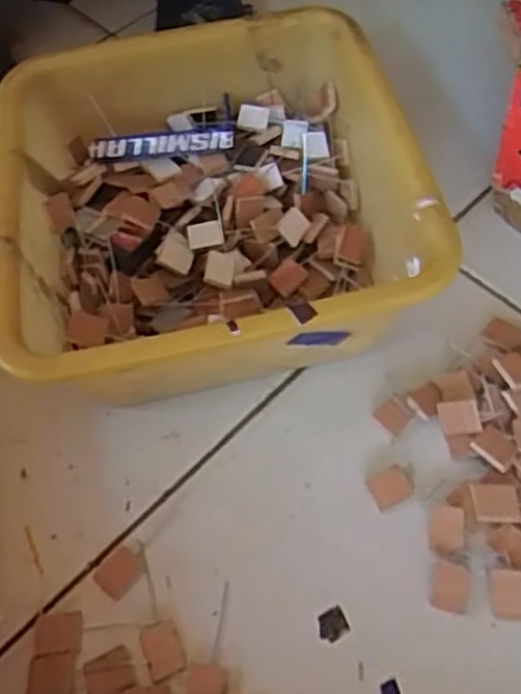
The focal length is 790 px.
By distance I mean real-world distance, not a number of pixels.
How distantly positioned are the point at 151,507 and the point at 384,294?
7.78 inches

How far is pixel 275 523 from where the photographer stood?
0.502 metres

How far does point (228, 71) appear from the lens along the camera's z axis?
571 mm

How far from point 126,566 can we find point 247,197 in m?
0.245

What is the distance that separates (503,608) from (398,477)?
85 millimetres

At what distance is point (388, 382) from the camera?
0.538 meters

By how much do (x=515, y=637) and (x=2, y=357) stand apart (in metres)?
0.308

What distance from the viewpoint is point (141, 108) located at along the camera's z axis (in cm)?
58.2

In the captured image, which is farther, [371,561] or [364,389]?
[364,389]

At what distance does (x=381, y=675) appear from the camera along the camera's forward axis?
465 mm

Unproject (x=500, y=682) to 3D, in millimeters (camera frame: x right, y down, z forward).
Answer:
(123, 164, 458)

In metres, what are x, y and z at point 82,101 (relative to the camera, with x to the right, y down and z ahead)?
(-0.135, -0.185, 0.569)

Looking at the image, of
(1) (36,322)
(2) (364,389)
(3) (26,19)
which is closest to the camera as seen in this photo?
(1) (36,322)

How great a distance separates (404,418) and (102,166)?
275 mm

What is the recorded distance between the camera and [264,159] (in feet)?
1.863

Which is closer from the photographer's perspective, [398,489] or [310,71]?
[398,489]

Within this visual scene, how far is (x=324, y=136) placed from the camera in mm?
572

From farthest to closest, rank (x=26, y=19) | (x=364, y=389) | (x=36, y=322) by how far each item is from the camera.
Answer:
(x=26, y=19), (x=364, y=389), (x=36, y=322)

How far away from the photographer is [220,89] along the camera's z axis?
580 millimetres

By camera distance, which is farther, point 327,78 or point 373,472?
point 327,78

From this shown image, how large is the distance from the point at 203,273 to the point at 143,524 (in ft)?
0.514

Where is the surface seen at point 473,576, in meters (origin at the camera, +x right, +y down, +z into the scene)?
(0.117, 0.119, 0.474)

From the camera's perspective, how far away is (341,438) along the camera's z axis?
0.523m
